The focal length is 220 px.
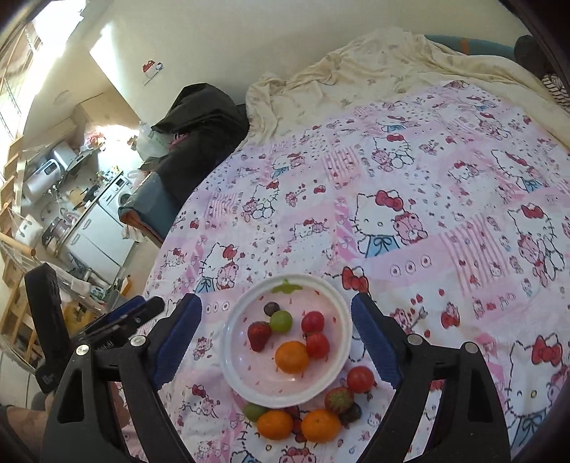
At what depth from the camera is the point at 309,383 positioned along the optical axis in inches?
8.90

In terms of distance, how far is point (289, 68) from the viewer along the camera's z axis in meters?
1.126

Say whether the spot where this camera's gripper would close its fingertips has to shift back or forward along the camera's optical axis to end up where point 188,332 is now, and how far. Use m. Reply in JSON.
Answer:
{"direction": "back", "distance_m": 0.034}

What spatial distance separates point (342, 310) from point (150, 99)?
184.9 cm

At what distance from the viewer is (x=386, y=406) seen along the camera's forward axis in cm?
15.9

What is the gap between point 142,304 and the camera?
0.183 meters

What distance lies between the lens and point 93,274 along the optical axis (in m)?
1.775

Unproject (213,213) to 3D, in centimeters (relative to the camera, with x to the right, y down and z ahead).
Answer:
(-16.6, -6.0, 56.3)

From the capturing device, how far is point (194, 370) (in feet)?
0.959

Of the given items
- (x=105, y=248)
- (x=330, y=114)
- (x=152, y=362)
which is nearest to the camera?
(x=152, y=362)

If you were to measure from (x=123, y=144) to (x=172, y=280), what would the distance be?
3.104 metres

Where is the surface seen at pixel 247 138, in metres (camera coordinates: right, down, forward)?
(-0.142, -0.494, 1.021)

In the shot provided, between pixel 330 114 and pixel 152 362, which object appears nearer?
pixel 152 362

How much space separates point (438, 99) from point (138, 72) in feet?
6.195

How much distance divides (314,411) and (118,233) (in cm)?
287.3

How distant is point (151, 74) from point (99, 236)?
186.9 centimetres

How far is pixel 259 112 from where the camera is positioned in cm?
110.1

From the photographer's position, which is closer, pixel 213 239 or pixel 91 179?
pixel 213 239

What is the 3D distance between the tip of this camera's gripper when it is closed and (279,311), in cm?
18.4

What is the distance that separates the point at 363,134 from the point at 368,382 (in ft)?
1.756

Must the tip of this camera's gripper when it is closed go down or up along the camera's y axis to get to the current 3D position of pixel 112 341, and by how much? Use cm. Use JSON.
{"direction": "down", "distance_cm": 5.1}

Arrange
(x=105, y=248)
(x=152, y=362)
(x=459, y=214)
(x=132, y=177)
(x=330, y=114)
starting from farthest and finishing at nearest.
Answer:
(x=105, y=248)
(x=132, y=177)
(x=330, y=114)
(x=459, y=214)
(x=152, y=362)

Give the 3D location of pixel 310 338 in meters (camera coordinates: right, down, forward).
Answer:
(0.042, 0.125, 0.247)

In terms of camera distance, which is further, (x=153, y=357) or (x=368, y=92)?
(x=368, y=92)

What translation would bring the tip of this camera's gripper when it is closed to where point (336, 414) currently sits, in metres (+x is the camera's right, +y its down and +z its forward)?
(0.064, 0.154, 0.042)

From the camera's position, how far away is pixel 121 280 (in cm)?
198.0

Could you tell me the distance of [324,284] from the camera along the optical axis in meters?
0.296
